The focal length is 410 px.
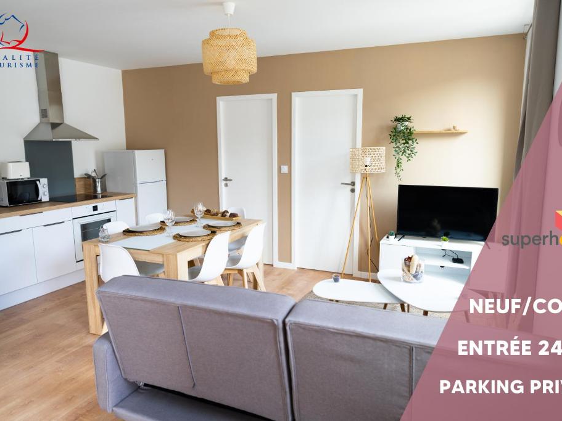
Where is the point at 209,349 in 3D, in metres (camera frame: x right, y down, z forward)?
(-0.29, 0.57, 1.70)

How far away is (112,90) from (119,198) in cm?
169

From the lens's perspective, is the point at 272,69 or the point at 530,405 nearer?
the point at 530,405

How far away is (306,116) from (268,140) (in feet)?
1.88

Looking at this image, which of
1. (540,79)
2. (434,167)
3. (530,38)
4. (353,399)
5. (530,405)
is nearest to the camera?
(530,405)

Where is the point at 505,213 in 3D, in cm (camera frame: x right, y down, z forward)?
(220, 3, 401)

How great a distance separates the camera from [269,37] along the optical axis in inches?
160

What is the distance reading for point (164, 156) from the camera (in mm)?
5710

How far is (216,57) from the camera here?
9.67 ft

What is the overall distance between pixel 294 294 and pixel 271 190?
145 cm

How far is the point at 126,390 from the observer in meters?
1.99

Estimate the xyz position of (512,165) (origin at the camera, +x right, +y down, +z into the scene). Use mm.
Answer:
(2294, -446, 4052)

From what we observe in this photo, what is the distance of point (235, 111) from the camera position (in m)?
5.22

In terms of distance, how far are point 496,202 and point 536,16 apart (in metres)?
1.95

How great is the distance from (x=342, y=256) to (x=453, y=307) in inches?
84.4

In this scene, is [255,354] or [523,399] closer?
[523,399]

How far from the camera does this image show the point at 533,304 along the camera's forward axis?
2.44 metres

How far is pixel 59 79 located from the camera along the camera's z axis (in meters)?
4.83

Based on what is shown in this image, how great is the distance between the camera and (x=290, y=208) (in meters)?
5.05

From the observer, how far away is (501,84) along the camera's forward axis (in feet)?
13.1

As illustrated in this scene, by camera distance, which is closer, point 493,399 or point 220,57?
point 493,399

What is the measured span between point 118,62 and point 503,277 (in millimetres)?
5020

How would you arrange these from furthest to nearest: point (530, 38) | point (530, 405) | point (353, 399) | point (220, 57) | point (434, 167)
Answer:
point (434, 167)
point (530, 38)
point (220, 57)
point (353, 399)
point (530, 405)
